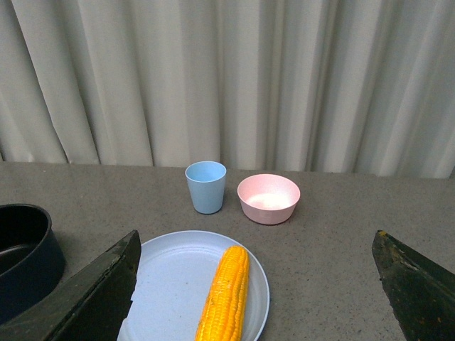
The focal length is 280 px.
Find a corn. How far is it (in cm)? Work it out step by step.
Location: (223, 312)
Edges: (209, 292), (246, 297)
Apparent size = sqrt((246 - 209)^2 + (297 - 292)^2) = 37 px
Real size ≈ 4.6 cm
Distance = focal length * real size / apparent size = 280 * 4.6 / 37 = 34.8 cm
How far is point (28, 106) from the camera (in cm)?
66.4
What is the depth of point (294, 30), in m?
0.57
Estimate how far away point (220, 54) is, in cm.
60.2
